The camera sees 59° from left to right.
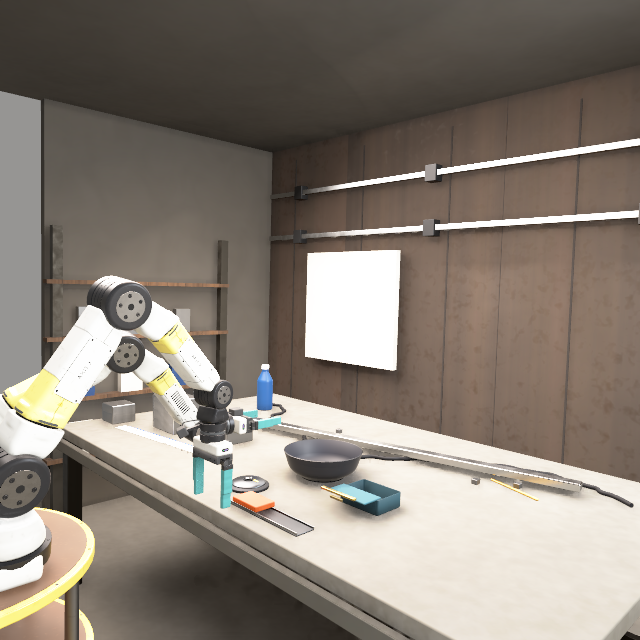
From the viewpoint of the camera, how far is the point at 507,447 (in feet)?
10.337

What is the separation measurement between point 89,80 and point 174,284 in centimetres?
138.7

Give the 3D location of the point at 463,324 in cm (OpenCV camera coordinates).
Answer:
(85.0, 2.7, 333.5)

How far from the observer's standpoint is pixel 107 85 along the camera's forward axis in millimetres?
3104

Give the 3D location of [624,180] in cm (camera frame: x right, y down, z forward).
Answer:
(145.5, -66.6, 268.9)

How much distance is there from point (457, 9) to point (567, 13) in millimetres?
426

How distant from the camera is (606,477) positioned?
2141 mm

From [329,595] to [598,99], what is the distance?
2.616m

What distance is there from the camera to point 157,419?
104.90 inches

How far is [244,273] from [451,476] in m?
2.758

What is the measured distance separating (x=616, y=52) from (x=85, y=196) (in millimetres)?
3021

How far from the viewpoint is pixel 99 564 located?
293.0 centimetres

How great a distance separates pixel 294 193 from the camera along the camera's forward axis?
14.056ft

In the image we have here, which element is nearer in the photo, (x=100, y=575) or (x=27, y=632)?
(x=27, y=632)

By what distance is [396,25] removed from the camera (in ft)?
7.558

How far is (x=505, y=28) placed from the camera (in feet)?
7.559

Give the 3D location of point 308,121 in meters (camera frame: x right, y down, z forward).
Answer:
(-0.075, -1.298, 3.679)

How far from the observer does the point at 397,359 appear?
145.51 inches

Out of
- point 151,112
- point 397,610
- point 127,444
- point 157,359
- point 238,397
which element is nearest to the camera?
point 397,610

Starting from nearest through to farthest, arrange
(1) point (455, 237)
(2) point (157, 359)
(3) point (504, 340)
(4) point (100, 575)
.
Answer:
(2) point (157, 359) → (4) point (100, 575) → (3) point (504, 340) → (1) point (455, 237)

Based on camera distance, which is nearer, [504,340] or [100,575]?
[100,575]

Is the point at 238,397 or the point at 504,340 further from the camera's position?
the point at 238,397

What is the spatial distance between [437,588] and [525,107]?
2.607 metres
